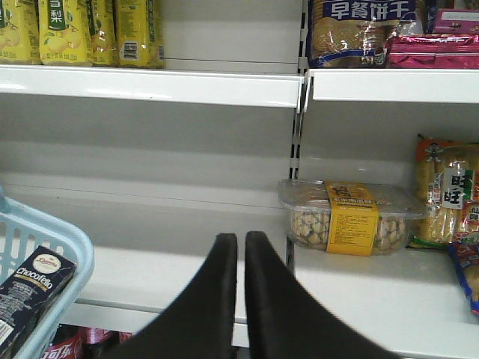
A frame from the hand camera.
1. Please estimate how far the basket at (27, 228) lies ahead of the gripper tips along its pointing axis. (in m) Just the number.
0.255
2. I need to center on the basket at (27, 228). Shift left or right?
left
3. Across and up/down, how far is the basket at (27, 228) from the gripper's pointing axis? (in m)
left: 0.226, then down: 0.135
